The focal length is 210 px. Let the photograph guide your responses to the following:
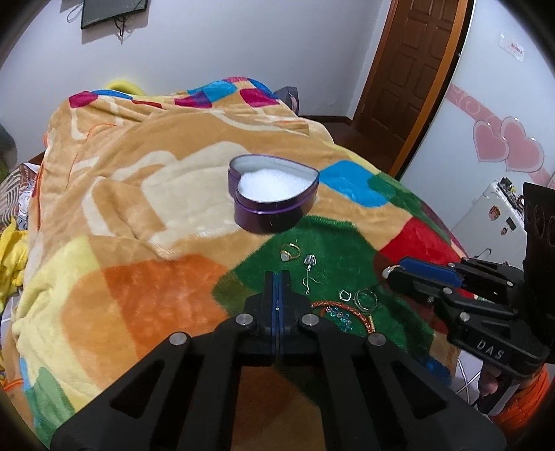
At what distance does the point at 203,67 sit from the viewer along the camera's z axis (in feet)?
3.353

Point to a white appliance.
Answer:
(492, 222)

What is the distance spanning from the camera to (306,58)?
4.230ft

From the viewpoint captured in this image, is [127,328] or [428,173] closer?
[127,328]

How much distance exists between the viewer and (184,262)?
6.36 inches

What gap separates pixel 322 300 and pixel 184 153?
0.805 ft

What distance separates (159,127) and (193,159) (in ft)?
0.307

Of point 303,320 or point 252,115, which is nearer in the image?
point 303,320

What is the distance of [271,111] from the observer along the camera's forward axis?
0.599 m

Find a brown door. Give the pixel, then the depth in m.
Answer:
(412,69), 1.152 m

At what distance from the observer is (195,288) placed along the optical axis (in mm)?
145

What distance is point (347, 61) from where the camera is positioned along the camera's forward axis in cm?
143.7

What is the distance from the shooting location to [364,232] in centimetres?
20.9

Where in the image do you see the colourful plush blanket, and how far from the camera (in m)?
(145, 194), 0.204 m

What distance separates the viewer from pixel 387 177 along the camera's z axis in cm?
34.1

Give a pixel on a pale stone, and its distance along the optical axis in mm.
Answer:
(285, 256), 182 mm

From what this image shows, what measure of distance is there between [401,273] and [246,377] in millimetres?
124

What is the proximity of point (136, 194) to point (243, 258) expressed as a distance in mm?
147

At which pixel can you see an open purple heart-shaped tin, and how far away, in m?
[273, 197], 0.198 m

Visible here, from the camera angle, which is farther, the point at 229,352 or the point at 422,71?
the point at 422,71

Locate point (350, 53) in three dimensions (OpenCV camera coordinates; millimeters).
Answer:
(655, -1521, 1378)

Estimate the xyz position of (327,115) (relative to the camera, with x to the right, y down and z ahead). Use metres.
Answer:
(0.491, -1.075, 1.889)

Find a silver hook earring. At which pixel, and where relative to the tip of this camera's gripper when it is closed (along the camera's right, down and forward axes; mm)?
(310, 261), offset (28, -3, 48)
